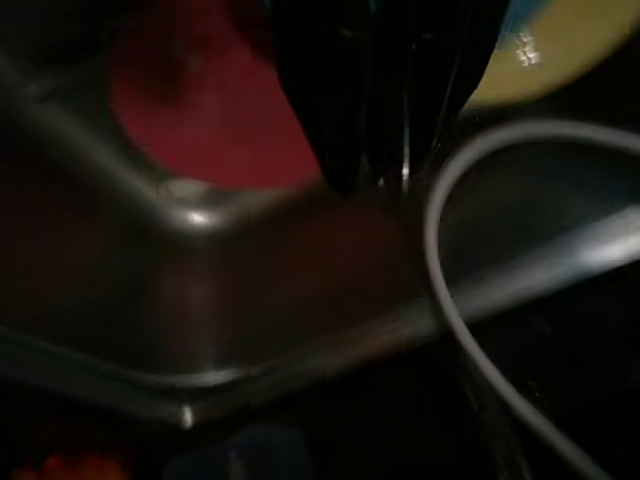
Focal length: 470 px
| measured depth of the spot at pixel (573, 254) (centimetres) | 36.4 |
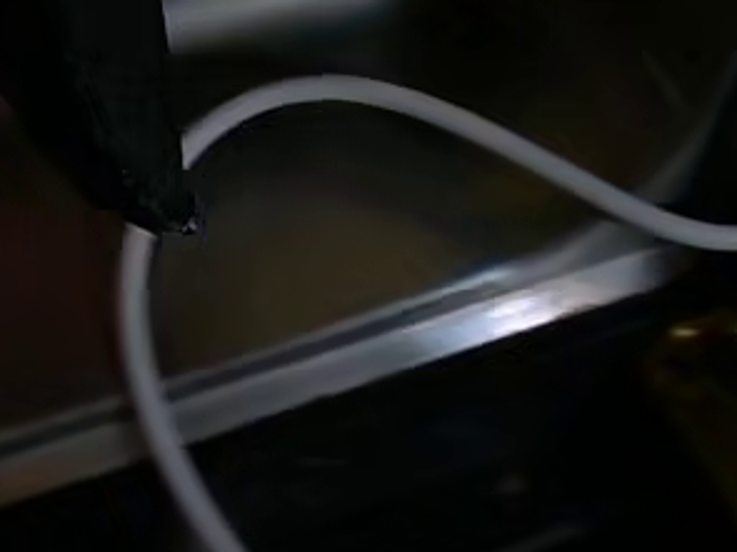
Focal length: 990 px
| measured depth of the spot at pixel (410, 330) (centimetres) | 42.8 |
